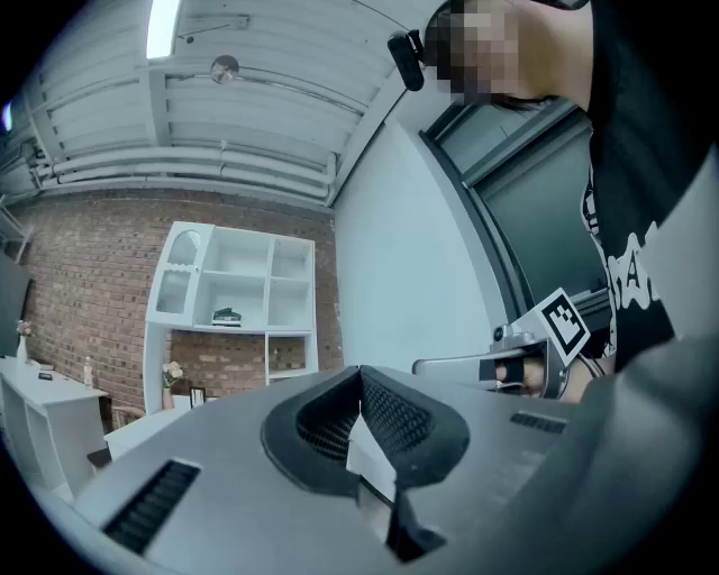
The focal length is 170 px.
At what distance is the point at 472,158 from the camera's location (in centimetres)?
87.5

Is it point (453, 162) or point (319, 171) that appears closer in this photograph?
point (453, 162)

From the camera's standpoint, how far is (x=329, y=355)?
1.311 meters

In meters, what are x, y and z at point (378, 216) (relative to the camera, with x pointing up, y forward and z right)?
(0.469, 1.101, 0.124)

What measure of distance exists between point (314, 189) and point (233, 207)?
792 mm

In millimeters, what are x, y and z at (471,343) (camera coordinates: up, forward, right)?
(-208, 524, 398)

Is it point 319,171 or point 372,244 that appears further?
point 319,171

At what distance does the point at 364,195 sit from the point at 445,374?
1401mm

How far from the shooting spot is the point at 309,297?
1.100 metres

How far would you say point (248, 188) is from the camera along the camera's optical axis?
4.215 feet

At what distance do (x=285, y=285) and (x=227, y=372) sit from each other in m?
0.729

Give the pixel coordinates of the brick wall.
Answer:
[90,281]

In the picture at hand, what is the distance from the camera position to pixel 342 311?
1.439m

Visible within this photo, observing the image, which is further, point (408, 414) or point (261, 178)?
point (261, 178)

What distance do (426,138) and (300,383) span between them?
62.34 inches

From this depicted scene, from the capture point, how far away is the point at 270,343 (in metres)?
1.106

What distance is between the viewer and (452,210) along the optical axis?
62.8cm

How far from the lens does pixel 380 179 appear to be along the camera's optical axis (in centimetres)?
110.9
